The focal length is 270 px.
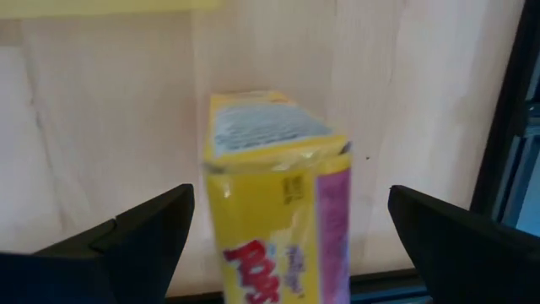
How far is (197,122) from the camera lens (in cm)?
18.5

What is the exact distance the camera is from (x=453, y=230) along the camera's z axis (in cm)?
7.4

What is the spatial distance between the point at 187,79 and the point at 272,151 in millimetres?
124

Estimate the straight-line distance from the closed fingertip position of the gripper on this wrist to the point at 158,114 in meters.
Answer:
0.116

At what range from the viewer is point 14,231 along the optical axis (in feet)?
0.607

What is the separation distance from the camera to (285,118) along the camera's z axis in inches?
3.88

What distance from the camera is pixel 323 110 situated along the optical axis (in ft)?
0.651

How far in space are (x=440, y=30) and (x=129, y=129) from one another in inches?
8.99

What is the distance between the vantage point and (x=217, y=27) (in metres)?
0.171

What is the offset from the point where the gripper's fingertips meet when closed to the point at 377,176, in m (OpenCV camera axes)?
(0.079, 0.003, 0.114)

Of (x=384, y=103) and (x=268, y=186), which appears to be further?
(x=384, y=103)

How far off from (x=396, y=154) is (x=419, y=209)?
144mm

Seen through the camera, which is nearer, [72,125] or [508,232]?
[508,232]

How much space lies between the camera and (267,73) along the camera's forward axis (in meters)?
0.184

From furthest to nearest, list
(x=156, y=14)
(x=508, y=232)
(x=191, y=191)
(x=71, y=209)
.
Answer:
(x=71, y=209) > (x=156, y=14) > (x=191, y=191) > (x=508, y=232)

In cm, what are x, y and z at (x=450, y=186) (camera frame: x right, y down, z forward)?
(15.9, 3.1, 23.9)

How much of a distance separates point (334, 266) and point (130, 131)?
154 millimetres

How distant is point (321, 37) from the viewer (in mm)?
184

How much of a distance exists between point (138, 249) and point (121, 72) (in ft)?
0.446

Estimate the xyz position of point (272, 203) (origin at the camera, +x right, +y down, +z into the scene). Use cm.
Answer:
(0.1, 1.4, 7.3)

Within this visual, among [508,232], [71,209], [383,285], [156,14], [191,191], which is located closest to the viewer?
[508,232]

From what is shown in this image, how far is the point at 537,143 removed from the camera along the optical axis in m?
0.217

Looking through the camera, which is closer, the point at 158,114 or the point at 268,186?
the point at 268,186

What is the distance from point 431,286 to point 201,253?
171mm

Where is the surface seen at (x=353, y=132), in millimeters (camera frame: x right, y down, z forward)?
(64, -14, 208)

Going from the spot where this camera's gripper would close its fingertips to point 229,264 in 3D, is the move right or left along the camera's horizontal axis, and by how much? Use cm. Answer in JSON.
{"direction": "left", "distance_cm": 2.2}

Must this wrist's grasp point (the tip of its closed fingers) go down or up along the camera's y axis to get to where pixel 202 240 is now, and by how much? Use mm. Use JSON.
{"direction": "down", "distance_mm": 51}
